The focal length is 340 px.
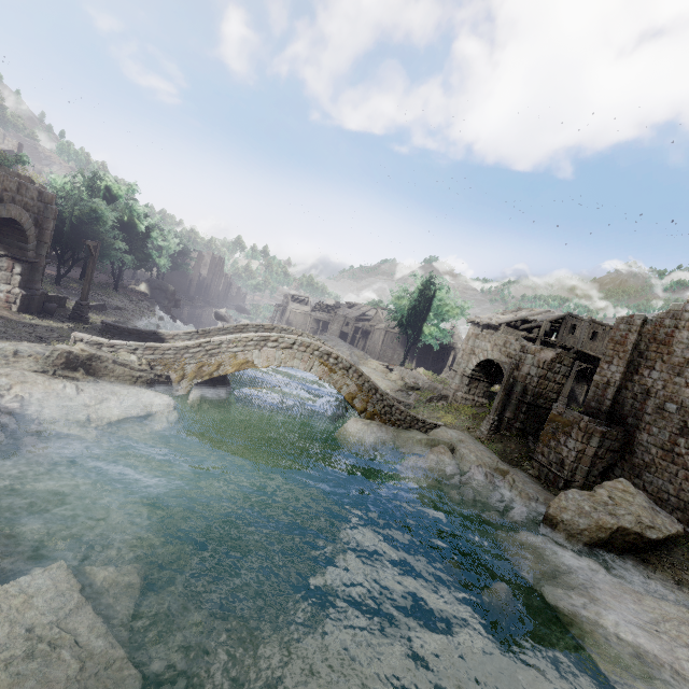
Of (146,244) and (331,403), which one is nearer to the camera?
(331,403)

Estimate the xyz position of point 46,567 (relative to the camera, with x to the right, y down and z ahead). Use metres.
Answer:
(-5.83, 4.37, 6.75)

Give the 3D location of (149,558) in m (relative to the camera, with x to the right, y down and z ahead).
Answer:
(-4.72, 5.16, 8.32)

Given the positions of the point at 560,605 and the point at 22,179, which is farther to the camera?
the point at 22,179

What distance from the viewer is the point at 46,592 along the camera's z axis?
634cm

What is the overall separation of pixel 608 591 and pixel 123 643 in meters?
12.4

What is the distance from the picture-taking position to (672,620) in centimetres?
916

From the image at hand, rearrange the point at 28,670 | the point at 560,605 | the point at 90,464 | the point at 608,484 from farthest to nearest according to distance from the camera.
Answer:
the point at 608,484, the point at 90,464, the point at 560,605, the point at 28,670

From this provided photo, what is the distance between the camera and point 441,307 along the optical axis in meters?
44.1

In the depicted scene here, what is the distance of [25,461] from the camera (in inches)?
370

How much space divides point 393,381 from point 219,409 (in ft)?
64.0

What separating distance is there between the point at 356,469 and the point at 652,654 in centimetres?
1054

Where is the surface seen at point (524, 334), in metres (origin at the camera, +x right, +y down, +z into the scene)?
(18.29, -1.04, 34.94)

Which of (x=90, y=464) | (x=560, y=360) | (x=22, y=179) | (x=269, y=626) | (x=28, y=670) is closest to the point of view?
(x=28, y=670)

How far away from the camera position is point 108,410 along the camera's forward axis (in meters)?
12.6

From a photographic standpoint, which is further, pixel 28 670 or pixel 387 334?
pixel 387 334

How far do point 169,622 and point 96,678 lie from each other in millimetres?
1613

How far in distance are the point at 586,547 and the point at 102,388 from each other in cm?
1908

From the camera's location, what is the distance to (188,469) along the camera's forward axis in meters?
12.3

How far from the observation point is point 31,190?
1606 cm

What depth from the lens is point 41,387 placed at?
11773 millimetres

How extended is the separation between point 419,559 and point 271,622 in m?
5.20

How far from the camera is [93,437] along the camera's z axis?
1149cm
